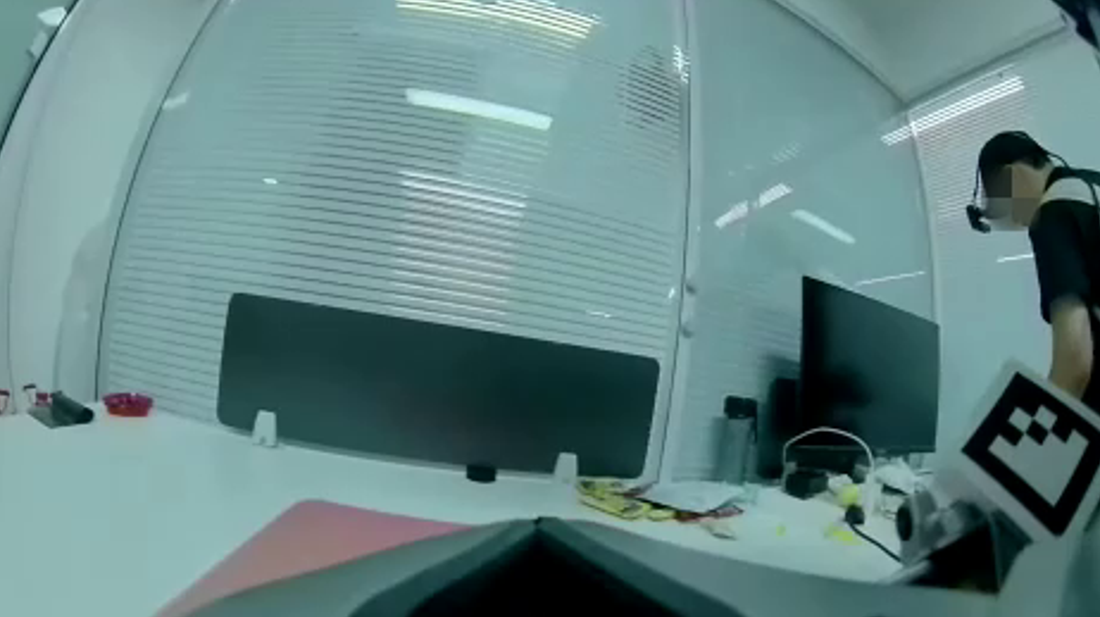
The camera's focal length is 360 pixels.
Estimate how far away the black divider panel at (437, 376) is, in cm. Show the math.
Actual span ≈ 23.3 cm
Opposite edges: (425, 459), (446, 325)
Span in pixels = √((446 - 425)² + (459 - 325)²) = 136 px
Distance = focal length · actual span / span in pixels = 360 · 23.3 / 136 = 61.7 cm
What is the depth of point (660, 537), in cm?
44.5
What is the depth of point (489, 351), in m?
0.61
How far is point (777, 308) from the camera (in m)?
0.78
